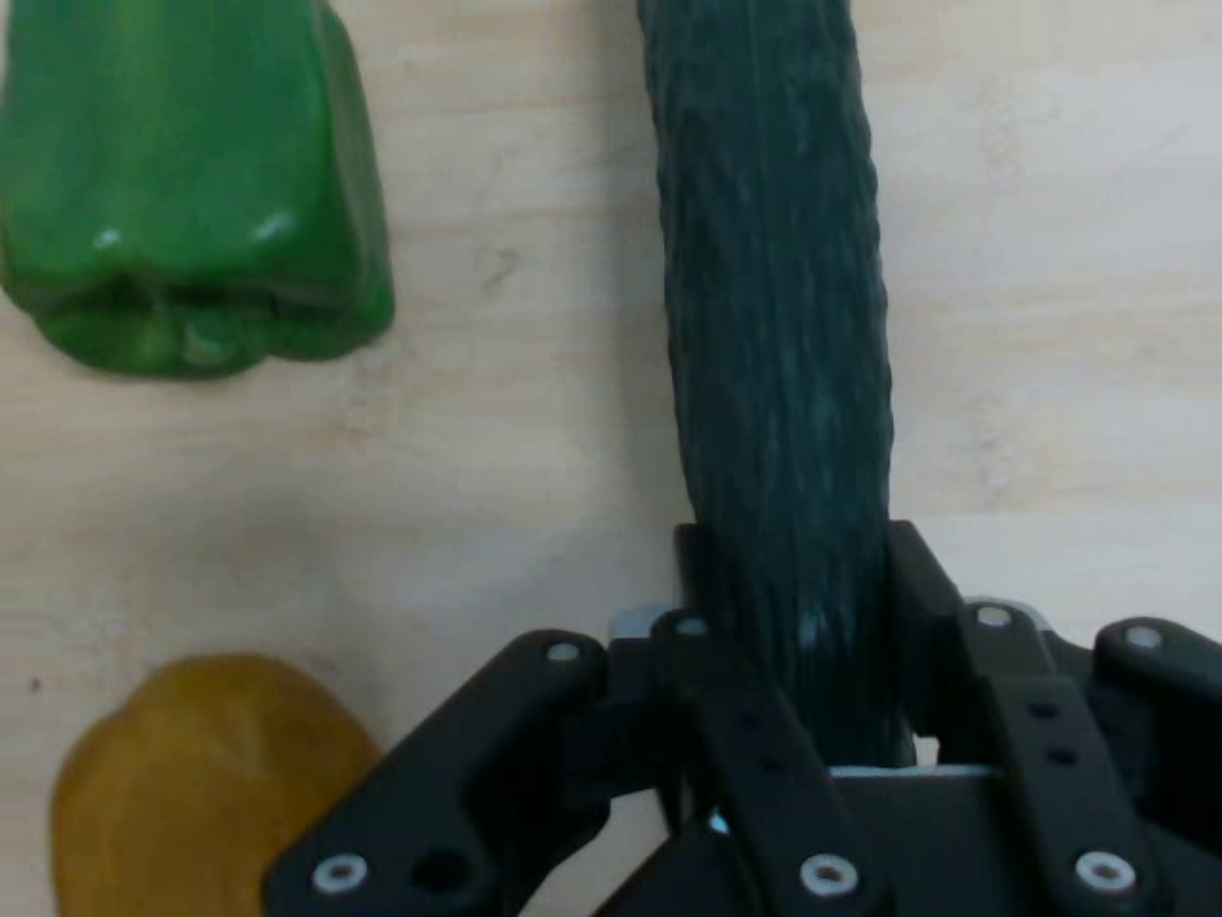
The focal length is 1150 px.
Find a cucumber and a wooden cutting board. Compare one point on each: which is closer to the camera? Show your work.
Cucumber: pixel (774, 365), depth ≈ 17.8 cm
Wooden cutting board: pixel (518, 419), depth ≈ 23.6 cm
Depths: 17.8 < 23.6
Closer to the camera: cucumber
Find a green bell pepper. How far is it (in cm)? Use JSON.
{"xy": [188, 176], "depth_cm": 18.9}
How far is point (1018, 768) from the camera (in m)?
0.11
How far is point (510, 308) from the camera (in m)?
0.24
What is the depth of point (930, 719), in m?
0.16
